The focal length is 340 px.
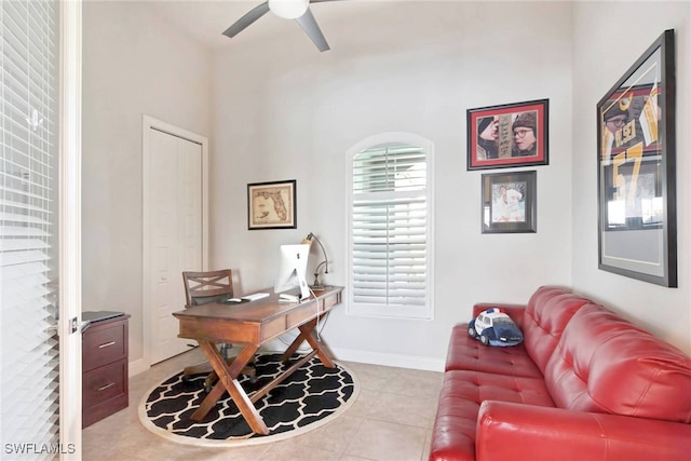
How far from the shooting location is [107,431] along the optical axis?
2.27 metres

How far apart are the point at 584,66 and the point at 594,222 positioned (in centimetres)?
122

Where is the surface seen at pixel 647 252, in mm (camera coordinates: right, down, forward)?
(1446, 103, 1635)

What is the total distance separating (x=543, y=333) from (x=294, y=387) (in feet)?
6.44

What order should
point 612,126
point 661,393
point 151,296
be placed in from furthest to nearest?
1. point 151,296
2. point 612,126
3. point 661,393

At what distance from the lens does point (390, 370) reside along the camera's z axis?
10.7 ft

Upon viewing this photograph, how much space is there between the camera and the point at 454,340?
2.61 m

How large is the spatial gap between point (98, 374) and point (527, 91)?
411 centimetres

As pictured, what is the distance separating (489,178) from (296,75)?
2358 mm

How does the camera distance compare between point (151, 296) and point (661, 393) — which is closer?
point (661, 393)

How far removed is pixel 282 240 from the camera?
12.7ft

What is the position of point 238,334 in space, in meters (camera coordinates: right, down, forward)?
(-0.71, 0.68, 2.24)

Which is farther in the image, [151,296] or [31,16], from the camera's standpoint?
[151,296]

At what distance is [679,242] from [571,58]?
7.19 ft

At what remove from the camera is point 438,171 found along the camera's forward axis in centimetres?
327

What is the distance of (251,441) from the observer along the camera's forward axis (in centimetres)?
214

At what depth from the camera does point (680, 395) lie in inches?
43.5

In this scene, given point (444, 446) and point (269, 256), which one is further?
point (269, 256)

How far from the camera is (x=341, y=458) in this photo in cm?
198

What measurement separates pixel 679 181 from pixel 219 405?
3.04m

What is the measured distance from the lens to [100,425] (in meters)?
2.34

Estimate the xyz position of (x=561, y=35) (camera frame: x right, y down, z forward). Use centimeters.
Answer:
(187, -169, 295)

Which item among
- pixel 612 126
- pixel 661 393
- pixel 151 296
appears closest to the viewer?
pixel 661 393
